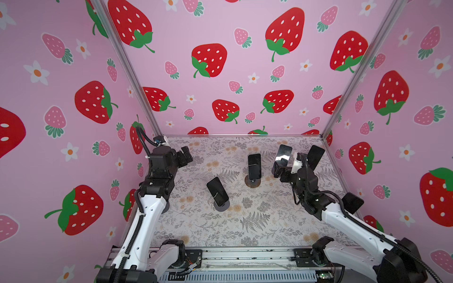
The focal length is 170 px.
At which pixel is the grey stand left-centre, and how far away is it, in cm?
(222, 208), 89.9 cm
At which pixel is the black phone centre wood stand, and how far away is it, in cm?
(254, 160), 90.9 cm
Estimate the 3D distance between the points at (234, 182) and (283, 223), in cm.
33.5
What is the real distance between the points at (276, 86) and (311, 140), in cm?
48.3
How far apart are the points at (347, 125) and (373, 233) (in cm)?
74.9
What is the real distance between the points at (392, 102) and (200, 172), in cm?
98.6
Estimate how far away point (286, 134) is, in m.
1.277
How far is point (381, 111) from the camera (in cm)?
80.2
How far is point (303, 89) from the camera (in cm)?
101.6
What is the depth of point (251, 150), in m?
1.154
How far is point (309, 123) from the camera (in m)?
1.200
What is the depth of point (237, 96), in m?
1.035
